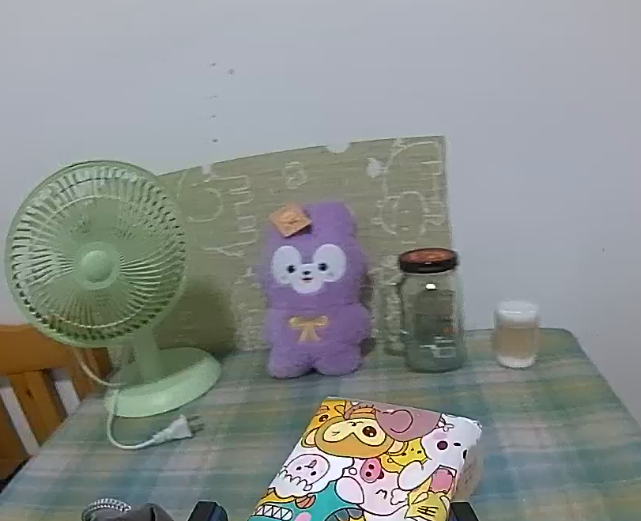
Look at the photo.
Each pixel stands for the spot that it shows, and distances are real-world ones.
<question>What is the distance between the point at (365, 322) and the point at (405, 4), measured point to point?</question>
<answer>About 0.433 metres.</answer>
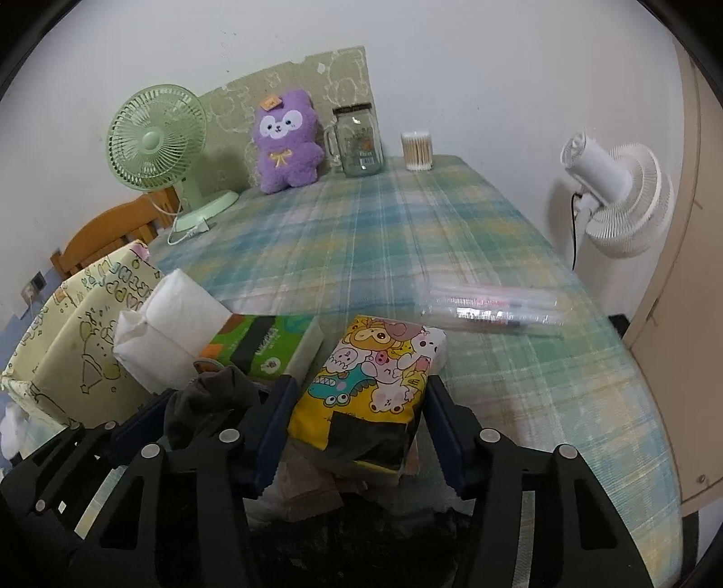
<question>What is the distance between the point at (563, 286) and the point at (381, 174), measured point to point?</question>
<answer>About 0.384 metres.</answer>
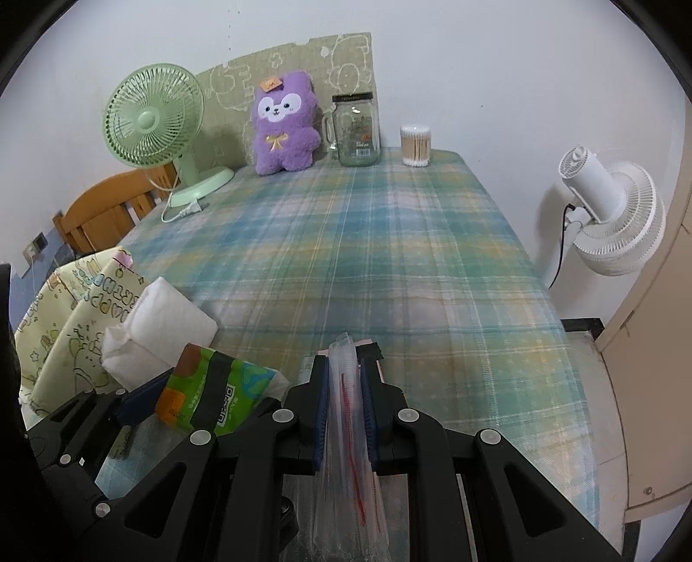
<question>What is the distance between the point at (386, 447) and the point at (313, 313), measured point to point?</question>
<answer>About 0.155 metres.</answer>
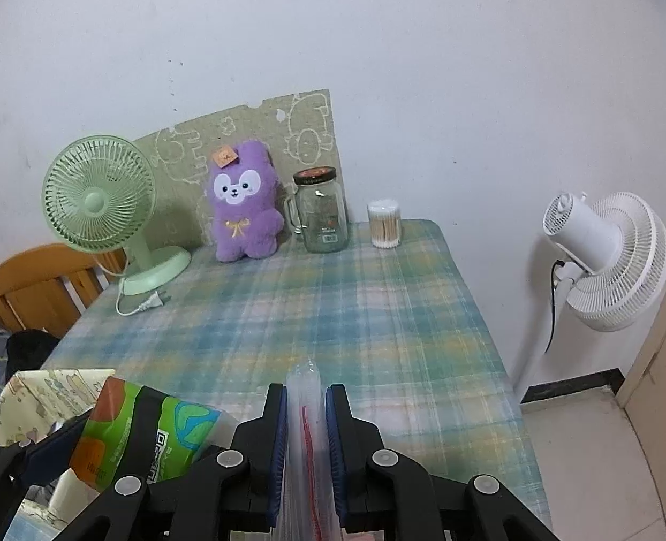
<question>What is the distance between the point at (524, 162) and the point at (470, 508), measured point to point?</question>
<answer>About 0.710 metres.</answer>
